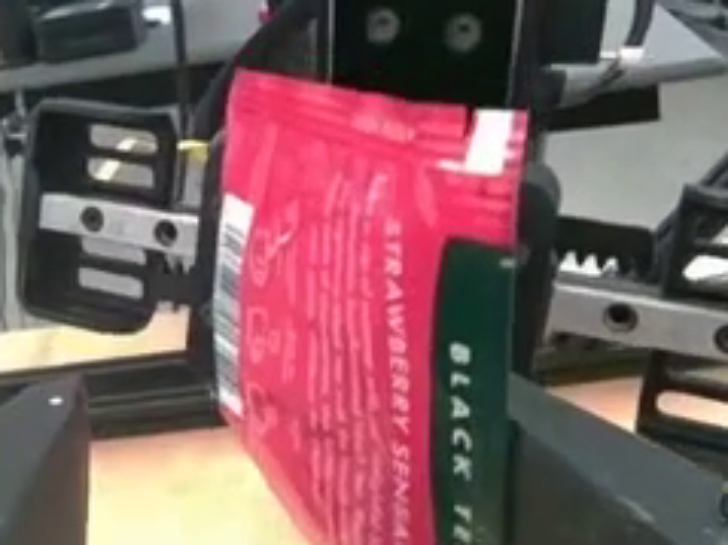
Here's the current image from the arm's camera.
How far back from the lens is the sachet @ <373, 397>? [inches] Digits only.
4
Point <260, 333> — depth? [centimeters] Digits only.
13
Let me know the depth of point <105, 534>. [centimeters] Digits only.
52
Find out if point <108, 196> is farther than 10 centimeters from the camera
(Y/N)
Y.
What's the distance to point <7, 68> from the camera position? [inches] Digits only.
43
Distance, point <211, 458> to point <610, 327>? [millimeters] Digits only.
396
